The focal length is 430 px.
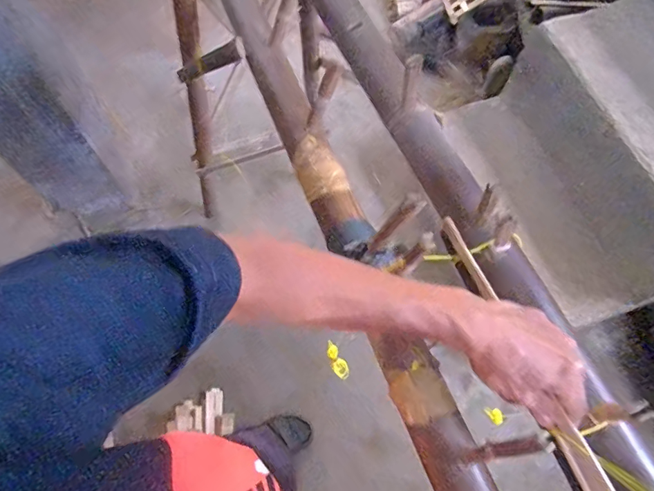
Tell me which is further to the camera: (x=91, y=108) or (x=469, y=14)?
(x=469, y=14)

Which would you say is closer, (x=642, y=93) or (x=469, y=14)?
(x=642, y=93)

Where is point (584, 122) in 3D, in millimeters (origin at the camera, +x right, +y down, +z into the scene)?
(644, -309, 1079)

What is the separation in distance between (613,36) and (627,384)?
38.90 inches

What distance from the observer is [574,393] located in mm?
315

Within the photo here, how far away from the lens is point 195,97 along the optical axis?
1018 millimetres

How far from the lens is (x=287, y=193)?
134.0 cm

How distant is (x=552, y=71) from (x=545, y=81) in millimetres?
30

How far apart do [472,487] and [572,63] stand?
3.511ft

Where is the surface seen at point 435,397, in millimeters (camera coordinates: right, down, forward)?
(94, 132, 372)

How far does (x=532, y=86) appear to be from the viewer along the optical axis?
1178 mm

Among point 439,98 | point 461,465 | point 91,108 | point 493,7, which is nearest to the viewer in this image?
point 461,465

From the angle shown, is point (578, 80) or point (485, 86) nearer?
point (578, 80)

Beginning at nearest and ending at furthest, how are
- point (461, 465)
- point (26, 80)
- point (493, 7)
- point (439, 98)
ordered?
1. point (461, 465)
2. point (26, 80)
3. point (493, 7)
4. point (439, 98)

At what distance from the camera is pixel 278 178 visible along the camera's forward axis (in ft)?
4.26

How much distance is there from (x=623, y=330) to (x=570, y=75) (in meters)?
0.77

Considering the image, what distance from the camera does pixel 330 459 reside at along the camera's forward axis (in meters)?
1.18

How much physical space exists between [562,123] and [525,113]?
0.11m

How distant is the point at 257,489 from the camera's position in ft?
1.34

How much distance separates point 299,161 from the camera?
0.47 m

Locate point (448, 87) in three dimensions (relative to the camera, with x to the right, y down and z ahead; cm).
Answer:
(47.8, -62.3, 170.1)

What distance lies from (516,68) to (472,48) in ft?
1.45

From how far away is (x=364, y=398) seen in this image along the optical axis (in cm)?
122.2
